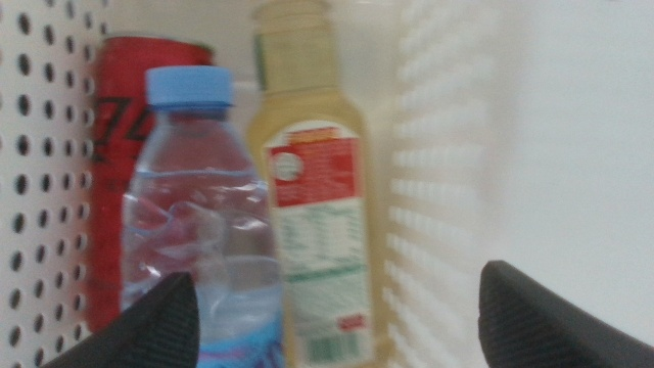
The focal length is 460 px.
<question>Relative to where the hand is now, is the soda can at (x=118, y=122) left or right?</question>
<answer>With respect to the fingers, the soda can at (x=118, y=122) is located on the left.</answer>
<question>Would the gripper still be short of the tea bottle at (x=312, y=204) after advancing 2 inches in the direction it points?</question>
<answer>yes</answer>
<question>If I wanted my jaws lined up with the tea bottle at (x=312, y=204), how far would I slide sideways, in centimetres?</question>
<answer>Compared with the fingertips, the tea bottle at (x=312, y=204) sits off to the side by 1.1 centimetres to the left.</answer>
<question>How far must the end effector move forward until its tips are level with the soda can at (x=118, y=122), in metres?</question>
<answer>To be level with the soda can at (x=118, y=122), the gripper must still advance 0.116 metres.</answer>
